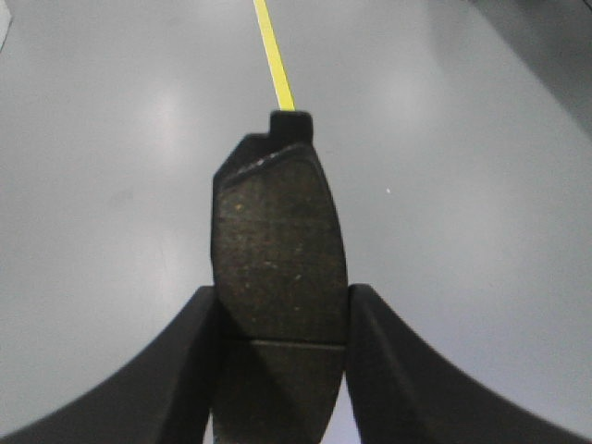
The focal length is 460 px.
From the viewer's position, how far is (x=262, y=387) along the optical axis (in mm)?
113

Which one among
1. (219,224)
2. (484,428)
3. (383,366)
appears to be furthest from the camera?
(219,224)

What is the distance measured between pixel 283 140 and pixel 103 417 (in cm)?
6.9

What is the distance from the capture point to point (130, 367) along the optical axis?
0.263 feet

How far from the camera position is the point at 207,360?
10.0 cm

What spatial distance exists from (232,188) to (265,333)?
0.035 metres

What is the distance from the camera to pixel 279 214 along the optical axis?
0.357 ft

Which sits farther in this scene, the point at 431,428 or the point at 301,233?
the point at 301,233

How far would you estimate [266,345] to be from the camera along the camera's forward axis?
8.8cm

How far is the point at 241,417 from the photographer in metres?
0.115

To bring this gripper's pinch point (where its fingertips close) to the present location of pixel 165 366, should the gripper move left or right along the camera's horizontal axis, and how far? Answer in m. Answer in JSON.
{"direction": "left", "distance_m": 0.021}

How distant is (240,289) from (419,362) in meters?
0.046

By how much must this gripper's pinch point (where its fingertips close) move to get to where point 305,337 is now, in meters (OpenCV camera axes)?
(0.004, -0.003, -0.029)

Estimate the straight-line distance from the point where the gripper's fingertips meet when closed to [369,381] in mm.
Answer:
46

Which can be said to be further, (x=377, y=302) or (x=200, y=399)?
(x=377, y=302)

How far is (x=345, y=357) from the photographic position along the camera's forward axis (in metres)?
0.085

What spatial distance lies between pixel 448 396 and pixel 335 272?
4.4 cm

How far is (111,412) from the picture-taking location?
0.067 m

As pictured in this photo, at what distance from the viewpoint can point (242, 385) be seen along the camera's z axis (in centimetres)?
11.3

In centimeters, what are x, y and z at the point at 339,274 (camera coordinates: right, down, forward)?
(1.4, 1.7, 11.1)

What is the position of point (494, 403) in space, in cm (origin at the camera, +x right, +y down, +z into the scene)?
(3.2, 3.0, 6.9)

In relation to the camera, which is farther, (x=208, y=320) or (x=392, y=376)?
(x=208, y=320)

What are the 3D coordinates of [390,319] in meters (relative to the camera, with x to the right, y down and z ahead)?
(0.023, 0.025, 0.099)

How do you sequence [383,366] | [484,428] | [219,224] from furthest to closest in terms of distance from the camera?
[219,224], [383,366], [484,428]

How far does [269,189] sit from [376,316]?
3.8 cm
